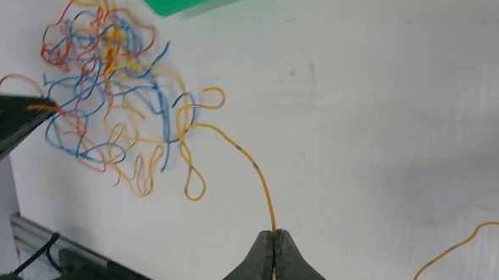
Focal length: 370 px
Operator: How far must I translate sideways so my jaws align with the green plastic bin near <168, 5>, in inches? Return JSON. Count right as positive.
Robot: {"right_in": -3.3}
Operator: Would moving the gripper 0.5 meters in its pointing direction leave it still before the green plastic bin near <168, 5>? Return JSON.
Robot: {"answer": false}
